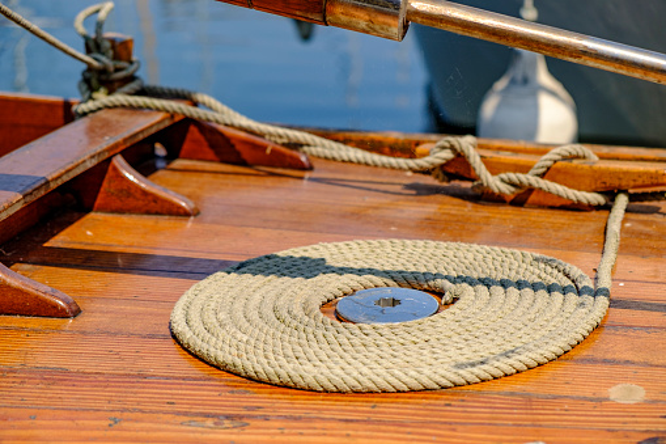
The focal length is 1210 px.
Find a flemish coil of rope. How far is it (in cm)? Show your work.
Pixel: (391, 355)
Opposite edges: (172, 328), (607, 300)
Apparent size = √((607 - 172)² + (328 - 300)²) = 436 px
Physical size ≈ 45.6 cm
Distance = focal length · physical size / apparent size = 1210 · 45.6 / 436 = 126.6 cm
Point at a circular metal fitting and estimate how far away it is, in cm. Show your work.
Pixel: (386, 305)
Opposite edges: (335, 308), (438, 303)
Apparent size = √((438 - 335)² + (308 - 303)²) = 103 px
Physical size ≈ 11.1 cm
Distance = focal length · physical size / apparent size = 1210 · 11.1 / 103 = 130.4 cm
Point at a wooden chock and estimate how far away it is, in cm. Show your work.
Pixel: (237, 148)
Opposite edges: (185, 138), (310, 163)
Apparent size = √((310 - 185)² + (163 - 138)²) = 127 px
Physical size ≈ 19.9 cm
Distance = focal length · physical size / apparent size = 1210 · 19.9 / 127 = 189.6 cm
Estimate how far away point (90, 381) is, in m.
1.184
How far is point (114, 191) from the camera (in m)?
1.617
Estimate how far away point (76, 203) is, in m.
1.641
